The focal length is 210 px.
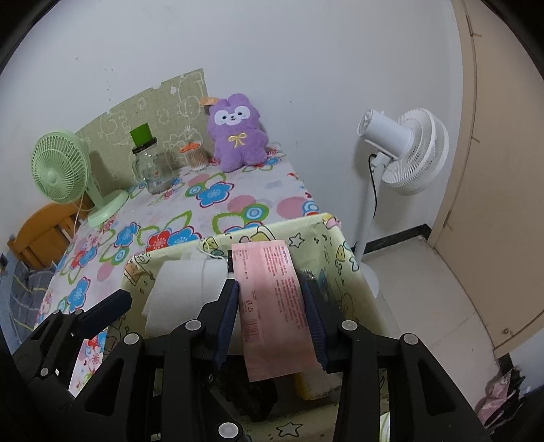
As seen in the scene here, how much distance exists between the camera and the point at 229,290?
0.107 meters

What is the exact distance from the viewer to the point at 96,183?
46.6 centimetres

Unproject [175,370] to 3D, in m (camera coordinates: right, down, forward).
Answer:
(-0.031, 0.045, 0.052)

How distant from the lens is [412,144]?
44.7 centimetres

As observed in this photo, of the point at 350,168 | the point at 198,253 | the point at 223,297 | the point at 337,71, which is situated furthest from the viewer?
the point at 350,168

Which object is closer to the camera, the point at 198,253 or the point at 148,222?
the point at 198,253

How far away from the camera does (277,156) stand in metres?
0.515

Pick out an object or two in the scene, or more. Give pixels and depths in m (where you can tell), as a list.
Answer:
- white standing fan [405,150]: 0.469 m
- beige door [503,170]
- pink packet [272,299]: 0.117 m
- wooden chair [41,231]

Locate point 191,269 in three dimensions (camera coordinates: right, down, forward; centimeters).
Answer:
(-5.8, 2.6, 14.4)

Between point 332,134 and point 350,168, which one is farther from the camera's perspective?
point 350,168

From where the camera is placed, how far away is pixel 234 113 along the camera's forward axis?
0.459m

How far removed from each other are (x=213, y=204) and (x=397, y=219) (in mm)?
1005

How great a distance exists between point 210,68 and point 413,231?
4.345ft

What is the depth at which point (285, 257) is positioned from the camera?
13.5 cm

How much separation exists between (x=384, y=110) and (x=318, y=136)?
0.919 feet

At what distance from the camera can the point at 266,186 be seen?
41.2 centimetres

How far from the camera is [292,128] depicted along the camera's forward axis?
1.935 feet

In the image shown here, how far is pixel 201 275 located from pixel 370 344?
0.117 meters
